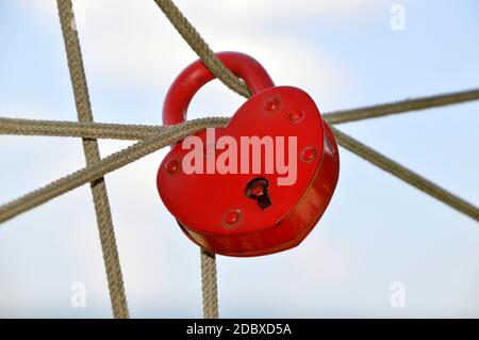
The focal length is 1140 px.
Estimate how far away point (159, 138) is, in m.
0.465
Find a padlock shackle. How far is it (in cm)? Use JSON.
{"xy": [205, 76], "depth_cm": 49.1}
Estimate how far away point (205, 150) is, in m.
0.464
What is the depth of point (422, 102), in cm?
52.7
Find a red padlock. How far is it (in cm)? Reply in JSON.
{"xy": [248, 165], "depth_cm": 45.0}
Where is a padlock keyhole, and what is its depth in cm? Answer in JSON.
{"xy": [259, 192], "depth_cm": 44.0}
